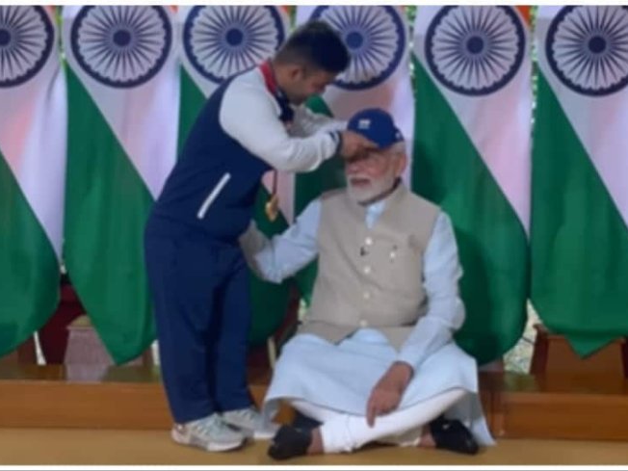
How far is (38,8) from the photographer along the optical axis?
11.0 feet

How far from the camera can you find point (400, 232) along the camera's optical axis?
3181 millimetres

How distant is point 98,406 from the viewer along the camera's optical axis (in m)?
3.31

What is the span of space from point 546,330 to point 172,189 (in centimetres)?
109

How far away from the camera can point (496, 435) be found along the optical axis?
3.28 meters

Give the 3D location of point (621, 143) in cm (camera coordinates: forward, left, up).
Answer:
(337, -79, 23)

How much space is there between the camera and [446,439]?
3113mm

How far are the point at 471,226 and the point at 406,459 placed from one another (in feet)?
2.19

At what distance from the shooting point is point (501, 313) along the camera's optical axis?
11.3 feet

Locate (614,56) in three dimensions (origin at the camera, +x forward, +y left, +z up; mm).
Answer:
(3323, -758, 453)

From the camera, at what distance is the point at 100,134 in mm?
3401

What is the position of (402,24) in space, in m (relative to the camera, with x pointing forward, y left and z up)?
(3.34, -0.22, 0.54)

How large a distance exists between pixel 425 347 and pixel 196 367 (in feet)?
1.78

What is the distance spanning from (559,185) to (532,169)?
0.08 metres

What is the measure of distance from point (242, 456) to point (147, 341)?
52 cm

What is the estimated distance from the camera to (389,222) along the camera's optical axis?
319 cm

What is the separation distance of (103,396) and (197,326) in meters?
0.38

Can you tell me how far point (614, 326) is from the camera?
3441 millimetres
